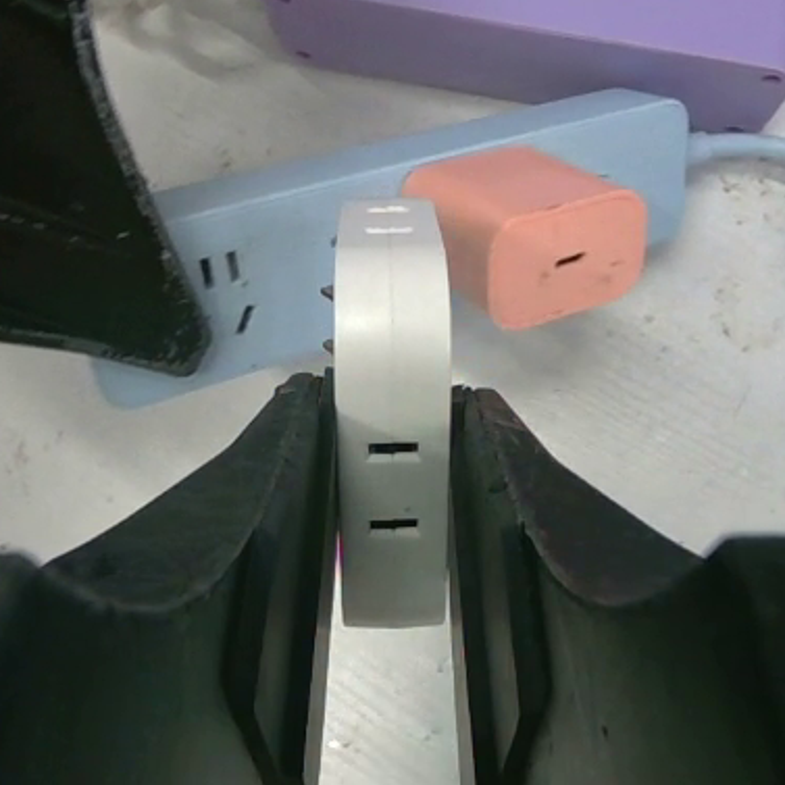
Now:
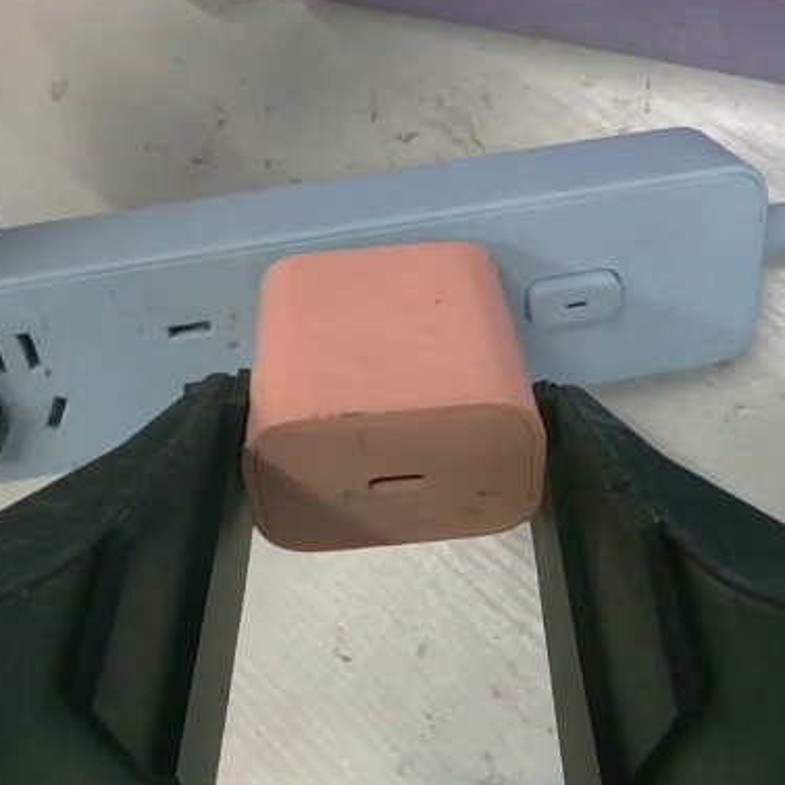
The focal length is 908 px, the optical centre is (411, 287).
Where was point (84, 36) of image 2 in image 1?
hidden
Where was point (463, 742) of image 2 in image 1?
hidden
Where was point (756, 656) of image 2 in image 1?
on the gripper
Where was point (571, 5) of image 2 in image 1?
[534, 68]
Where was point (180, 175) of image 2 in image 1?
hidden
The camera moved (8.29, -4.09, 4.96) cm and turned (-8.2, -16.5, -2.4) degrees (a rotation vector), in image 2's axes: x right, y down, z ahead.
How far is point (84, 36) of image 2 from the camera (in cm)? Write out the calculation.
Match in image 1: hidden, so can't triangulate
Depth by eye ≈ 28.2 cm
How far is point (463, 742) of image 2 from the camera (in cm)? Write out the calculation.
Match in image 1: hidden, so can't triangulate
Depth by eye ≈ 21.4 cm
